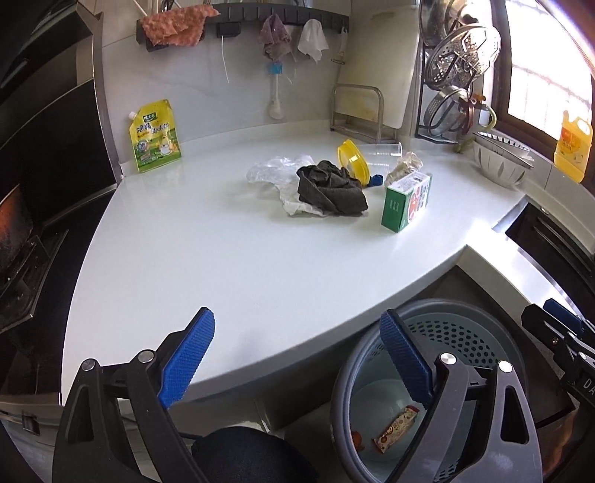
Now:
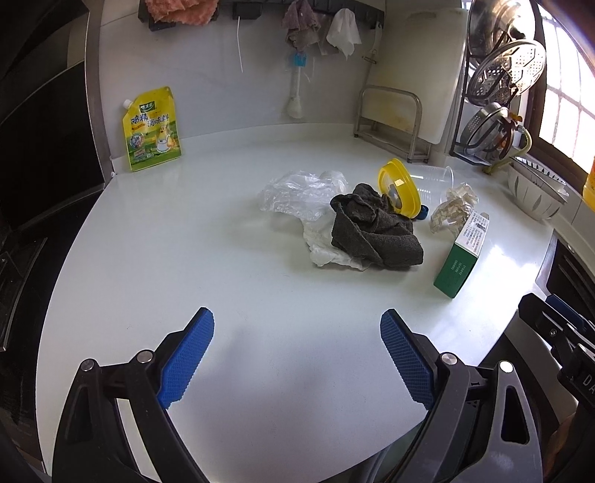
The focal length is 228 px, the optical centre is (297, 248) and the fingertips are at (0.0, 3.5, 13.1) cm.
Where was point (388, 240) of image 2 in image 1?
[337, 191]
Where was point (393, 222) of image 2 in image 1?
[343, 182]
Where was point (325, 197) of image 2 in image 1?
[294, 170]
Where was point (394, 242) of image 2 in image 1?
[342, 192]
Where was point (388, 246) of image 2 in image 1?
[337, 195]
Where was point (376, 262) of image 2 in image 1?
[332, 209]
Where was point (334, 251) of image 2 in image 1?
[300, 203]
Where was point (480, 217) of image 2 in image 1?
[420, 174]
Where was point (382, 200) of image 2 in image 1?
[339, 170]
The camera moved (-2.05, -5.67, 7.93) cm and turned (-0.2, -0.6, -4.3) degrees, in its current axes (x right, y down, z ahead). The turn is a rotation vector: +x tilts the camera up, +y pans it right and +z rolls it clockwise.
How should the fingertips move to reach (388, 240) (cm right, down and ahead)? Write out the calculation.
In image 1: (337, 191)
Lens distortion: small
With the camera's turn undone = (337, 191) rotated by (0.2, 0.6, 4.3) degrees = (344, 193)
Shift in y = 193 - 240 = -47 px
Pixels from centre = 193 - 248 = -55 px
Depth = (focal length * move down - pixels from centre * move ahead) / shift = (228 * (-5.67) - (-55) * 7.93) / (-47) = (-1292.76 - (-436.15)) / (-47) = -856.61 / (-47) = 18.2 cm
Right of the camera ~ 7.7 cm
Down from the camera ~ -0.7 cm
Offset = (right, down, depth) - fingertips = (7.7, -0.7, 18.2) - (0.0, 3.5, 13.1) = (7.7, -4.2, 5.1) cm
Between the fingers? no
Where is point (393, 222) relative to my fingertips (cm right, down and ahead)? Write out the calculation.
In image 1: (343, 182)
Lens distortion: too large to triangulate
Depth ~ 19.6 cm
Right of the camera ~ 8.8 cm
Down from the camera ~ -2.4 cm
Offset = (right, down, depth) - fingertips = (8.8, -2.4, 19.6) - (0.0, 3.5, 13.1) = (8.8, -5.9, 6.5) cm
Between the fingers? no
